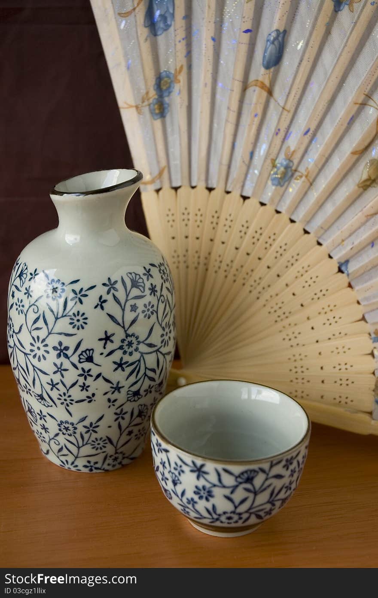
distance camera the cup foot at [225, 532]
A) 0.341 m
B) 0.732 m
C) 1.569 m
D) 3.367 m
A)
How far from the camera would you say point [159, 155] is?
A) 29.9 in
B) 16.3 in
B)
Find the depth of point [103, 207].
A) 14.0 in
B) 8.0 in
A)
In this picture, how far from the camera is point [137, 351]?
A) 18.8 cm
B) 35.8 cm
B)
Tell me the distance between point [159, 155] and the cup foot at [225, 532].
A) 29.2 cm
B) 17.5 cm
B)
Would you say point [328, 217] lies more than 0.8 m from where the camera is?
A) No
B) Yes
A)
